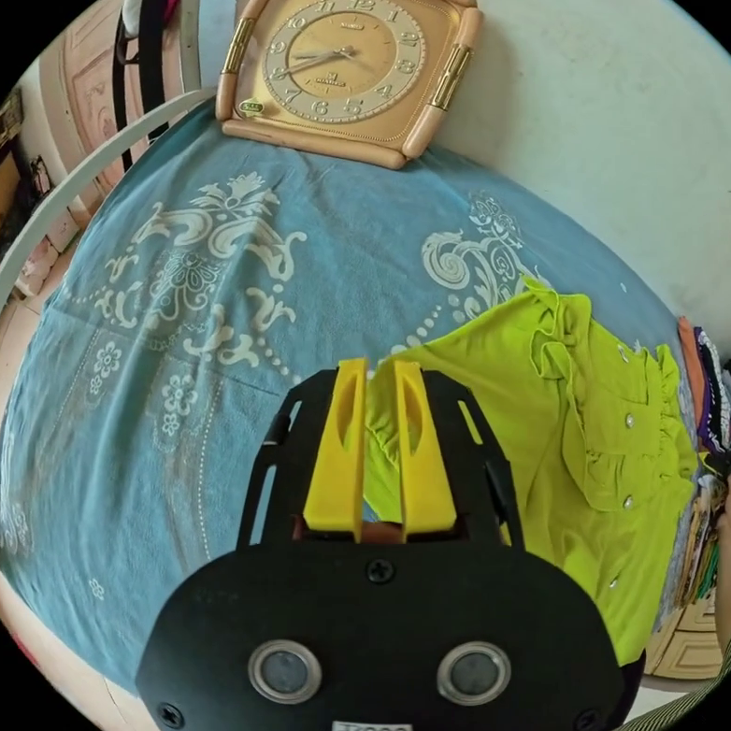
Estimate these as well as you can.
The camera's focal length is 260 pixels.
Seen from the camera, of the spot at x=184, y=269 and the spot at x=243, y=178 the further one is the spot at x=243, y=178.
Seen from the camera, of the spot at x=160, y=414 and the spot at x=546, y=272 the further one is the spot at x=546, y=272.
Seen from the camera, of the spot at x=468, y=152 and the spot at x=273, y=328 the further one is the spot at x=468, y=152.
